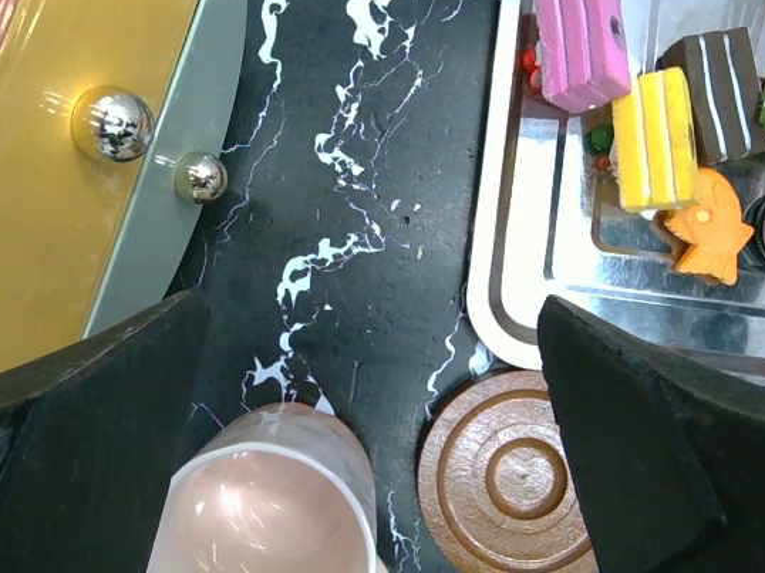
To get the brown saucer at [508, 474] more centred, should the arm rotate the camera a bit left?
No

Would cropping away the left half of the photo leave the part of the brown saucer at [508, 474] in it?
Yes

